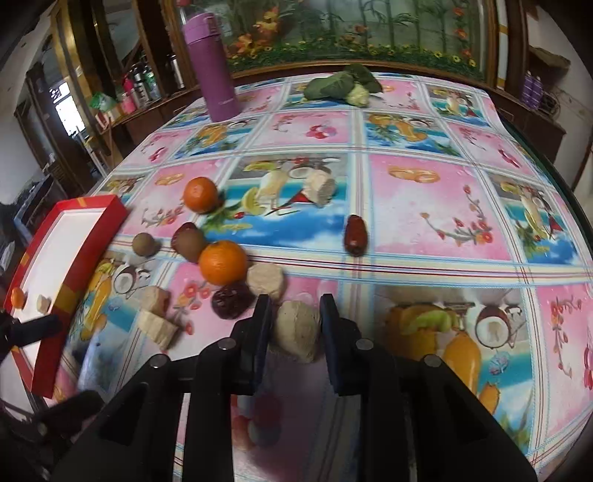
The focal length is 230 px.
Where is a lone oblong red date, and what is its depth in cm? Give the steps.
Location: (355, 234)
Edge pixels: (343, 235), (368, 235)
Apparent span = 368 - 343 = 25 px
Real span ≈ 1.6 cm
Distance from the camera = focal length × real span / apparent span = 230 × 1.6 / 25 = 14.7 cm
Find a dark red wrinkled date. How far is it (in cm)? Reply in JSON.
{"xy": [232, 300], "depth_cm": 12.7}
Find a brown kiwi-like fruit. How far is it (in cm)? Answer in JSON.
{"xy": [190, 242], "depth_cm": 15.2}
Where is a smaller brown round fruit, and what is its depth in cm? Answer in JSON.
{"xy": [143, 244], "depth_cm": 16.8}
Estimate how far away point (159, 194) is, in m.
0.245
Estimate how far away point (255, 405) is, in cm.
9.8
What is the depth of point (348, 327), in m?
0.092
